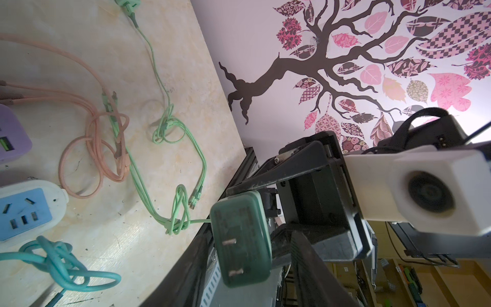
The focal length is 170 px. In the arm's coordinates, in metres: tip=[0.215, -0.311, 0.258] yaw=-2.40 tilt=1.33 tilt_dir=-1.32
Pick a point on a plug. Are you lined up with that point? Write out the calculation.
Plug: pixel (242, 239)
Spot straight below the gripper: (246, 245)
Gap right in the picture ≈ -0.006 m
Gap up in the picture ≈ 0.002 m
Picture right, in the arm's axes = (cos(yaw), sin(yaw)) = (cos(-2.40), sin(-2.40)) = (-0.737, -0.675)
Picture up, in the arm's axes = (-sin(yaw), cos(yaw)) = (0.675, -0.737)
Move = gap right * picture right + gap up * picture up = -0.006 * (-0.737, -0.675) + 0.002 * (0.675, -0.737) = (0.006, 0.003) m
Target = tip + move = (0.215, -0.311) + (0.006, 0.003) = (0.221, -0.308) m
Distance to move = sqrt(0.006^2 + 0.003^2) = 0.007 m
Lined up (within 0.02 m)? 0.007 < 0.02, so yes
